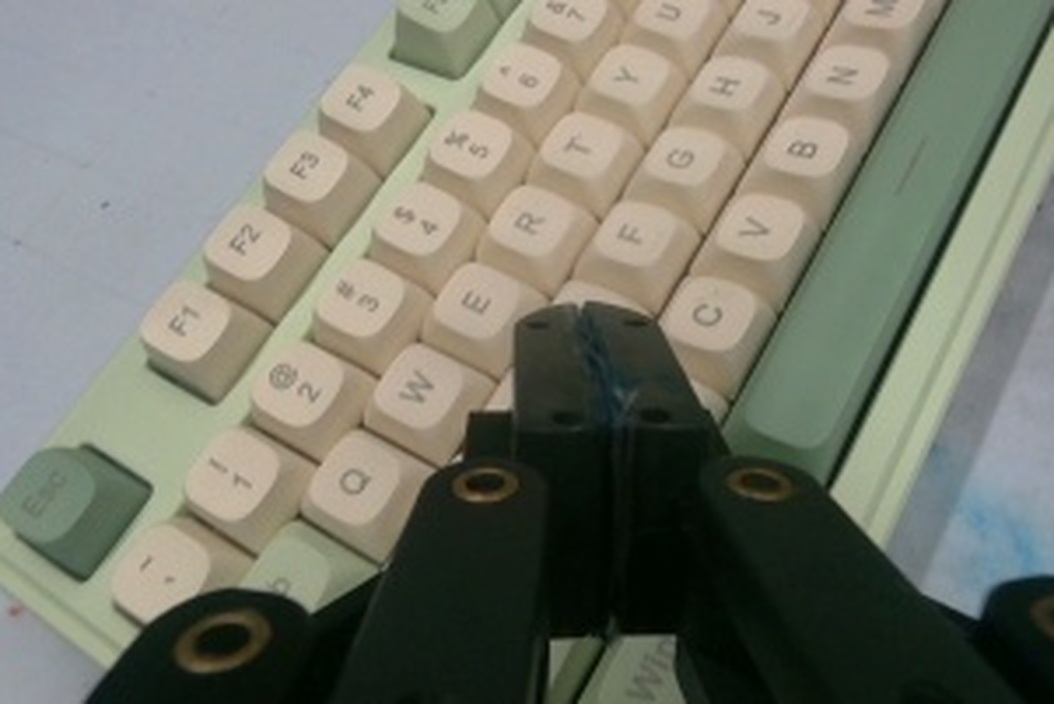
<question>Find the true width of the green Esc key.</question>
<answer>1.9 cm</answer>
